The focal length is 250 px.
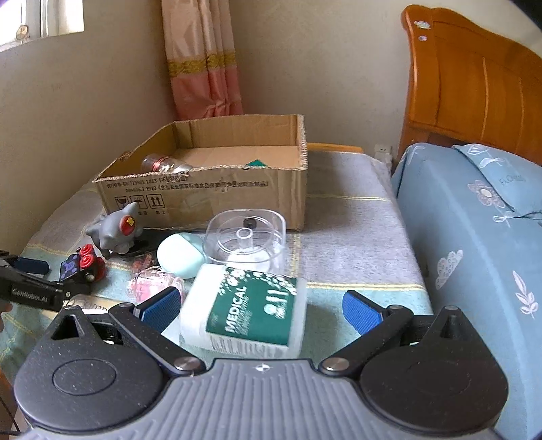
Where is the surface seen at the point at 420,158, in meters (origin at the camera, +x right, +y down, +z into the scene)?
(0.544, -0.253, 0.722)

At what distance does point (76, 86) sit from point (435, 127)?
1.154m

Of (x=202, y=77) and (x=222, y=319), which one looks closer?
(x=222, y=319)

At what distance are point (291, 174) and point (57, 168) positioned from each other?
500 mm

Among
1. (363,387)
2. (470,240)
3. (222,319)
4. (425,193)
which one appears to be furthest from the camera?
(425,193)

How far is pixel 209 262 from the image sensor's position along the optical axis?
24.1 cm

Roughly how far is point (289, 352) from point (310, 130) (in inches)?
42.98

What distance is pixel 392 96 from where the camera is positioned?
2.894 ft

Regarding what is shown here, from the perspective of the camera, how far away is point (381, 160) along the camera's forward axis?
105.1 cm

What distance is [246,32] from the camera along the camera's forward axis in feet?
2.694

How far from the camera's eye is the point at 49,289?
0.153 meters

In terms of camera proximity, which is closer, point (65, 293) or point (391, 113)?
point (65, 293)

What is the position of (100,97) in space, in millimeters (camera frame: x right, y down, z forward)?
(-410, -339, 473)

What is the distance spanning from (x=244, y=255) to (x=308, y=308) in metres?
0.085

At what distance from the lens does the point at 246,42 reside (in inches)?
33.59

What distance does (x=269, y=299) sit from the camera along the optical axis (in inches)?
6.58

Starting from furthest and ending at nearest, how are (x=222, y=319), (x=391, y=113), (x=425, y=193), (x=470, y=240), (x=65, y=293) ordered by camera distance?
1. (x=391, y=113)
2. (x=425, y=193)
3. (x=470, y=240)
4. (x=65, y=293)
5. (x=222, y=319)

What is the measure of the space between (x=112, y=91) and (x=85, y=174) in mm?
241

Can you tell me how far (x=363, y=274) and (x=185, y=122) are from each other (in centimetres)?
40.6

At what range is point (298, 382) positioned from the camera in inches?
1.98

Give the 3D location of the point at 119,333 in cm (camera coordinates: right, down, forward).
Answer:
(-5.4, 3.8, 7.8)

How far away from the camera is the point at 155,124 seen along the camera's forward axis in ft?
2.430
